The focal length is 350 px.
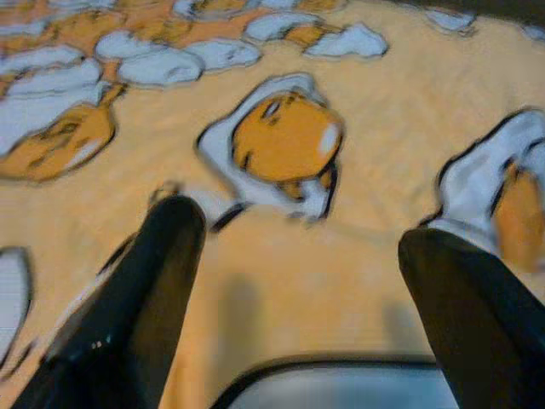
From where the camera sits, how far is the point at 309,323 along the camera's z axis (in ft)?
0.53

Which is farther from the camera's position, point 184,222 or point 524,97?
point 524,97

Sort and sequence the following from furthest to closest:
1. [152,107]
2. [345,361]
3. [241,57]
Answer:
[241,57]
[152,107]
[345,361]

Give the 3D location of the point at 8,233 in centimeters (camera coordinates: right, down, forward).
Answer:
(-20.6, 2.2, 26.5)

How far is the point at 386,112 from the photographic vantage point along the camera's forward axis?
0.37m

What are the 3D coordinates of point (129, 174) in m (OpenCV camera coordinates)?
(-0.131, -0.028, 0.312)

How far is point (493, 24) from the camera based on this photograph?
0.56m

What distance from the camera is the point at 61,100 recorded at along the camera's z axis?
0.42m

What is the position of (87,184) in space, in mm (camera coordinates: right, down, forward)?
(-166, -18, 304)

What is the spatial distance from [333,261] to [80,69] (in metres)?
0.49

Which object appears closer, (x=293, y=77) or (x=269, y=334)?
(x=269, y=334)

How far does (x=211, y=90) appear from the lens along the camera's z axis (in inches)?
16.62

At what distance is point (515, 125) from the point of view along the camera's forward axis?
1.252 ft

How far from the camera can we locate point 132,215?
0.27m

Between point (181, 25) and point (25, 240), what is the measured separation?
484mm

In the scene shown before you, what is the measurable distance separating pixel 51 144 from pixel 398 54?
1.452 feet

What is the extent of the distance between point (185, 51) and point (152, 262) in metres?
0.52

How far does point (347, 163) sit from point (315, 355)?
0.20 meters

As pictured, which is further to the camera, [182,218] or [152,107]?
[152,107]

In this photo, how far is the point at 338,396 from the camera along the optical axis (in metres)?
0.15

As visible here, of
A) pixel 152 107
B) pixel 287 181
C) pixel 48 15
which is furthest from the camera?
pixel 48 15

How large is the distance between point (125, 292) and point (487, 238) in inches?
11.76

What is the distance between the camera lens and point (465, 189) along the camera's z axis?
0.30 metres
